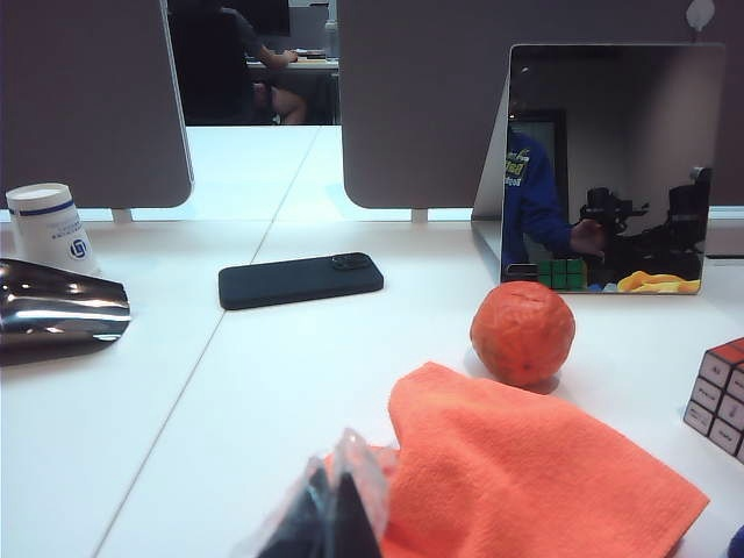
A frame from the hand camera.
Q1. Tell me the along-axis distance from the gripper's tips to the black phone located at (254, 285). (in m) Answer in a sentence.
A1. The fingertips would come level with the black phone located at (254, 285) after a forward move of 0.389 meters.

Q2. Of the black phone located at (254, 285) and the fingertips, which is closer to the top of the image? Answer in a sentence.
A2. The black phone located at (254, 285) is closer to the top edge than the fingertips.

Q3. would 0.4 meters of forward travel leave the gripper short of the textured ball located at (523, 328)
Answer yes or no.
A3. no

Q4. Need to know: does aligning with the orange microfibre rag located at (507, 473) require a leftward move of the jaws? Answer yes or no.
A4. no

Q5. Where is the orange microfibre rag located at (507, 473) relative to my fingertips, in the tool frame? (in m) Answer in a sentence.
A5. Move 0.070 meters to the right, 0.131 meters down and 0.118 meters forward.

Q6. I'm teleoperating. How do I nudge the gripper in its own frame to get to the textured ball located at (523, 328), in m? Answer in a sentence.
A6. The gripper should go 0.103 meters to the right, 0.122 meters down and 0.232 meters forward.

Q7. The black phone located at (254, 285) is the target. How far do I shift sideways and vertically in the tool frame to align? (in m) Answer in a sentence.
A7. Move the gripper 0.121 meters to the left and 0.178 meters down.

